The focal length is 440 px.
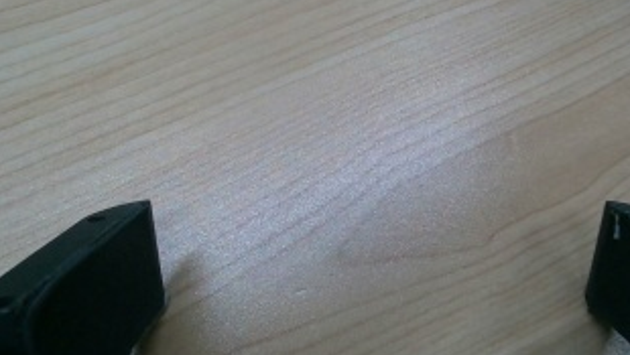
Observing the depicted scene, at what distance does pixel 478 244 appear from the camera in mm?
103

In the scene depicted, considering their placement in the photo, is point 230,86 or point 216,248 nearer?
point 216,248

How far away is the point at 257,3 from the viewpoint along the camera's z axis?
141mm

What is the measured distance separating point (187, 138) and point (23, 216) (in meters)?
0.043

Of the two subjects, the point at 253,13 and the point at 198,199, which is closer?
the point at 198,199

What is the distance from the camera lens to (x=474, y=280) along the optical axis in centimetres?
10.0

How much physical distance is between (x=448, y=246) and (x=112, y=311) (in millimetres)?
72

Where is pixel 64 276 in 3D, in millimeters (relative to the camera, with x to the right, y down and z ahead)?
(-35, 14, 62)

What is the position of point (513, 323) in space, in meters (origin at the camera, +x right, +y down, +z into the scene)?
(0.044, 0.032, 0.095)

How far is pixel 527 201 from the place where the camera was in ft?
0.355

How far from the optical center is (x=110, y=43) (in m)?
0.134

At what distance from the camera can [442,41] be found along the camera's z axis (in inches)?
5.22

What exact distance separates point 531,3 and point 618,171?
6.2 centimetres

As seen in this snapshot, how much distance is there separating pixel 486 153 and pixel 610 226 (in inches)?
1.60

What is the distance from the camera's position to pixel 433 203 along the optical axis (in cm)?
10.8

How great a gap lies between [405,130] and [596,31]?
0.237 feet

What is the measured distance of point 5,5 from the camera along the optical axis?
0.142 meters

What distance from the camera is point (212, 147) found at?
117 millimetres

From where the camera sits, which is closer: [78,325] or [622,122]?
[78,325]

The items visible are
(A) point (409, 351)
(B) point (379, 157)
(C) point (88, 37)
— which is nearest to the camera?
(A) point (409, 351)

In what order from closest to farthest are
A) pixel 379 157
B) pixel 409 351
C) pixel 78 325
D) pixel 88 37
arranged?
pixel 78 325
pixel 409 351
pixel 379 157
pixel 88 37

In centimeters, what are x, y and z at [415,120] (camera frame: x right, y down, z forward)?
(2.7, -1.5, 12.0)

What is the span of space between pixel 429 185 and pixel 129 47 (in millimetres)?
96
